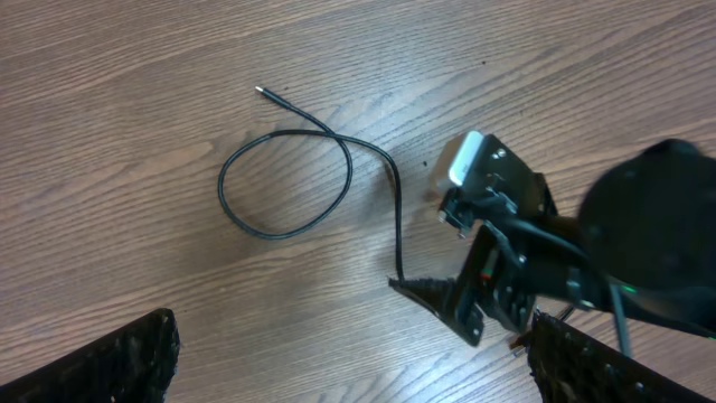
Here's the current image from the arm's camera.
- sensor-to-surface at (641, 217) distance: 140 millimetres.
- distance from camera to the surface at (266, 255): 371 millimetres.
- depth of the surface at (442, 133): 377 millimetres.
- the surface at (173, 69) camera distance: 353 millimetres.
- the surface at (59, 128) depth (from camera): 349 millimetres.
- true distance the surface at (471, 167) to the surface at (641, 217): 87 millimetres.
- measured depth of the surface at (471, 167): 209 millimetres.
